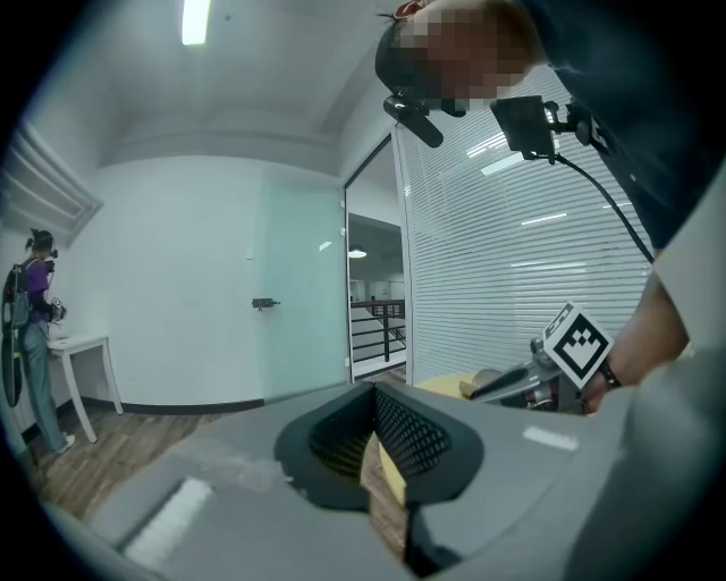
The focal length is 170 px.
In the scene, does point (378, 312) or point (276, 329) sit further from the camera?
point (378, 312)

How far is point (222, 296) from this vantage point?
1185 millimetres

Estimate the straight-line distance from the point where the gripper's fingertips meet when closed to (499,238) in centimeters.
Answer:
76.5

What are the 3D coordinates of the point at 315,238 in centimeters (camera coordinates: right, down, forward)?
(-52.3, -53.7, 161.6)

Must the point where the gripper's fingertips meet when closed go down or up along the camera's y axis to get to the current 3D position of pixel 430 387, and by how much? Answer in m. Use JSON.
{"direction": "down", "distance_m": 0.260}

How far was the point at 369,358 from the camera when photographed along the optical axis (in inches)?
89.12

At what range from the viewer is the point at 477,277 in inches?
26.65

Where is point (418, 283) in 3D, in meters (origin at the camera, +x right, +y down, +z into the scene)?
(0.280, -0.054, 0.943)

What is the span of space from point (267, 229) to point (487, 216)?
165.0cm

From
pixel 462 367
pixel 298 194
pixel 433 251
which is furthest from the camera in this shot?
pixel 298 194

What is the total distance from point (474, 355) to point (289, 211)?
1838 mm

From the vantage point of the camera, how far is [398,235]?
2.673 meters

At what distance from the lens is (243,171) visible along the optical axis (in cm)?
126.1

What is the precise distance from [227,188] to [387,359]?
9.070 feet

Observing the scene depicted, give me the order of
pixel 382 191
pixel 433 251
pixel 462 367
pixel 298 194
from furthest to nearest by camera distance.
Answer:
pixel 382 191 > pixel 298 194 > pixel 433 251 > pixel 462 367

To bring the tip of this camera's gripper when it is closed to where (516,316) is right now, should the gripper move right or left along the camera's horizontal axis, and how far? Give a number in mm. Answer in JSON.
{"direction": "right", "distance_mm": 567}

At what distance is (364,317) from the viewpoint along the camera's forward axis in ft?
7.554

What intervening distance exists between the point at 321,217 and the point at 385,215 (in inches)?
42.89

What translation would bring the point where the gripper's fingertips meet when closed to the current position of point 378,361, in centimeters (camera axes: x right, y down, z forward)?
(12.9, 91.4, 218.7)

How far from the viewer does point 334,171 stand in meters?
1.778

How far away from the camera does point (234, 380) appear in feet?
3.831

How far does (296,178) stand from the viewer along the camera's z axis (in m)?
1.529

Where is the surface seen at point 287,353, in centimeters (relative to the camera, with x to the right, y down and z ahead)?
(-73.3, 55.2, 141.4)

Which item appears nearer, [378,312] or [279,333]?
[279,333]

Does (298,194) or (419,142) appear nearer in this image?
(419,142)

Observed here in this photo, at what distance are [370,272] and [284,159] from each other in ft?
6.011

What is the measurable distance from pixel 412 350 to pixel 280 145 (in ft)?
7.880
